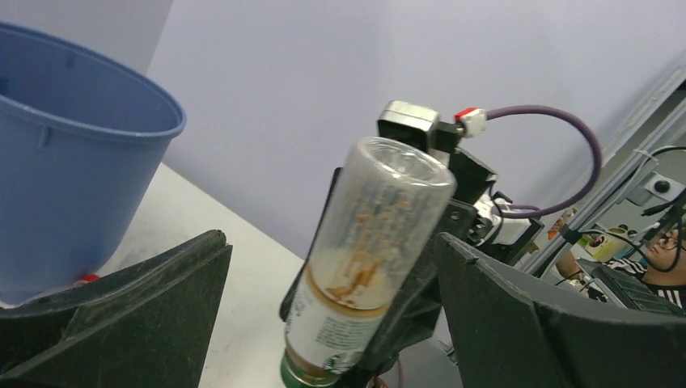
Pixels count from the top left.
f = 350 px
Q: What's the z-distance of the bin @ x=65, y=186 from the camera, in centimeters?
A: That's 36.0 centimeters.
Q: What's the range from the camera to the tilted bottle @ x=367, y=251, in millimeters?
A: Approximately 162 millimeters.
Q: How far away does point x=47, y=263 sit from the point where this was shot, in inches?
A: That's 16.1 inches.
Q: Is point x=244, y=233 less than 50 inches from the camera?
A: yes
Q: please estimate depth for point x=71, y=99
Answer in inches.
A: The camera is 19.6 inches from point x=71, y=99.
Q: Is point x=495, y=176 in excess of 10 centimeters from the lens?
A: yes
